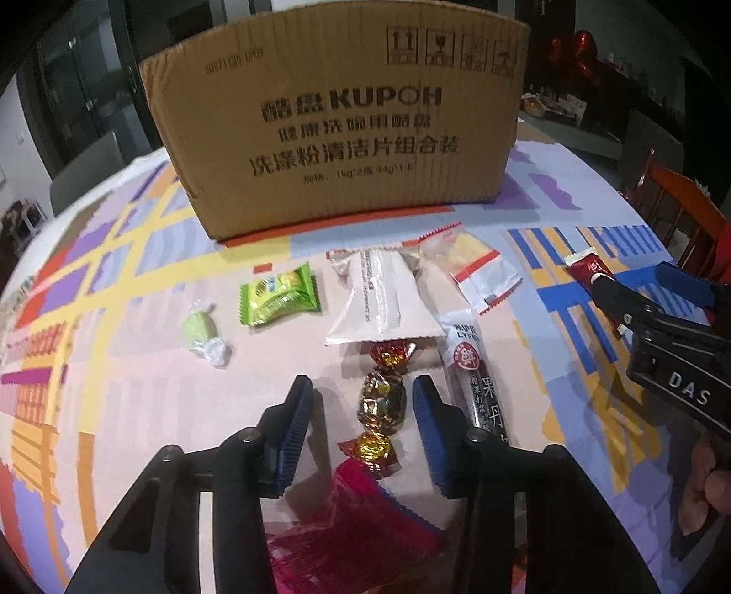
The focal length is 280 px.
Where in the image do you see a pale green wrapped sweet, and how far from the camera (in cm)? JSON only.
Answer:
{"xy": [203, 333], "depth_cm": 14.1}

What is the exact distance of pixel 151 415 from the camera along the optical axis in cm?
12.2

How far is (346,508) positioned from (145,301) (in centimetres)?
20.1

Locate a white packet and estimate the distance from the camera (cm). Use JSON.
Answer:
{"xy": [384, 297], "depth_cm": 12.2}

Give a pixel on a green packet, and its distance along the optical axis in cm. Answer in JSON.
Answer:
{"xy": [278, 297], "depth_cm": 14.7}

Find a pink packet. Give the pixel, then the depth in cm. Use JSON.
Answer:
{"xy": [346, 525], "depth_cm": 7.8}

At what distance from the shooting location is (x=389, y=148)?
0.505 feet

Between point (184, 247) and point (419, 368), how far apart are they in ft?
0.68

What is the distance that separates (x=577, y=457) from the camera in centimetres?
9.6

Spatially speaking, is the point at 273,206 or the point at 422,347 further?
the point at 273,206

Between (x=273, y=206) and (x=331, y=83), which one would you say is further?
(x=273, y=206)

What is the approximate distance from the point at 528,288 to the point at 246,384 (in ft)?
0.57

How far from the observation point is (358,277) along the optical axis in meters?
0.13

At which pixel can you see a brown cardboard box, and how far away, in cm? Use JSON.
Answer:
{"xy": [338, 119], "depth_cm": 13.3}

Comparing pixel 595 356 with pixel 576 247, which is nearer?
pixel 595 356

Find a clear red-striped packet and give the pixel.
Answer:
(475,270)

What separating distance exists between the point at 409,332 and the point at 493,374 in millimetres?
51

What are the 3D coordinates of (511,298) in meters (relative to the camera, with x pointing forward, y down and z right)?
(0.151, -0.008, 0.089)

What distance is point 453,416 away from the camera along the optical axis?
0.281 ft

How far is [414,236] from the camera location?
184mm

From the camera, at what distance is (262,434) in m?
0.07

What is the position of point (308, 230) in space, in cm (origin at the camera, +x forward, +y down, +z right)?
(19.4, -5.7, -3.8)

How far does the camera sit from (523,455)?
6.5 centimetres
